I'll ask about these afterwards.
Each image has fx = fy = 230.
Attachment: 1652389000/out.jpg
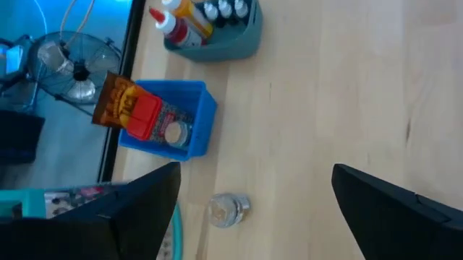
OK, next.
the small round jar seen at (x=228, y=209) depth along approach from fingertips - 13.7 cm
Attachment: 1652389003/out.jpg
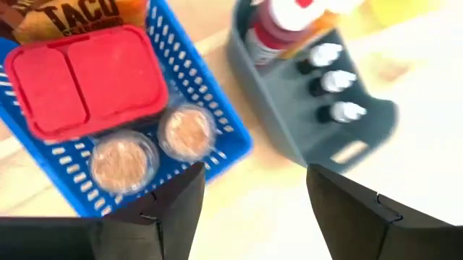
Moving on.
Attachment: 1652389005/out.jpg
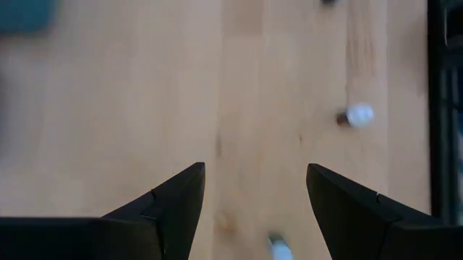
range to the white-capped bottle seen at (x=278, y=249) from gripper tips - 14.5 cm
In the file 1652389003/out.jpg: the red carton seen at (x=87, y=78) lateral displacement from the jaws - left: 8.2 cm
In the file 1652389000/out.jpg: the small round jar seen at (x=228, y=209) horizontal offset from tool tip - left: 1.7 cm
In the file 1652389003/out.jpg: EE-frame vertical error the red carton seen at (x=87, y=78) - up: 4.1 cm
